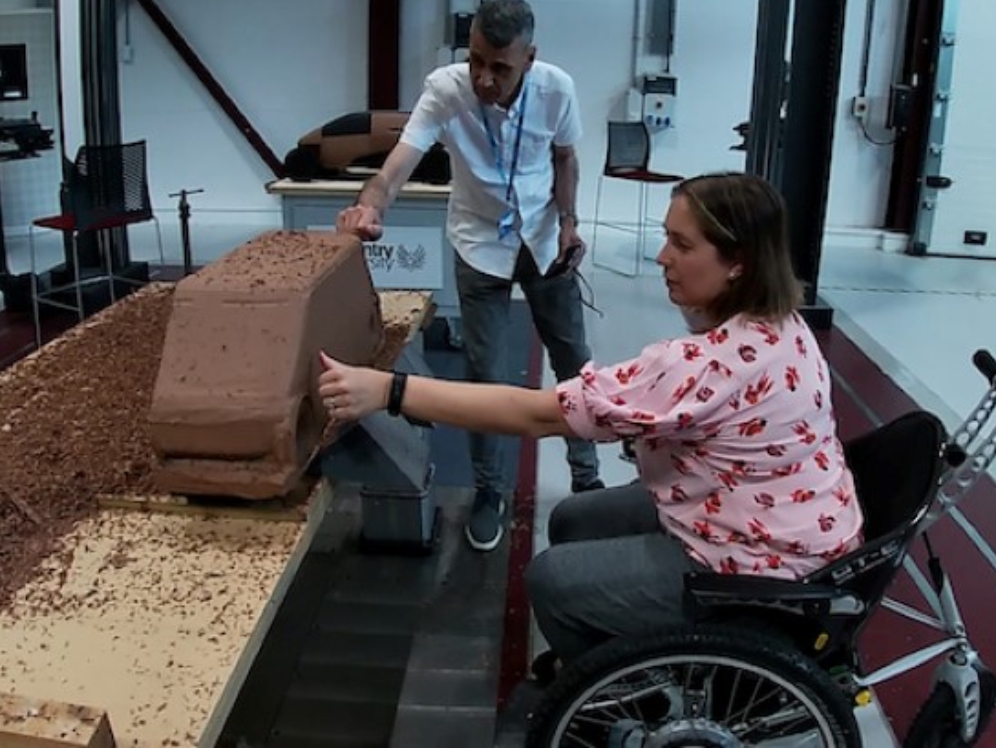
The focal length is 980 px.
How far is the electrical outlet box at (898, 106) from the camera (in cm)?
641.8
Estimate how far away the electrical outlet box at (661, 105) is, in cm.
659.8
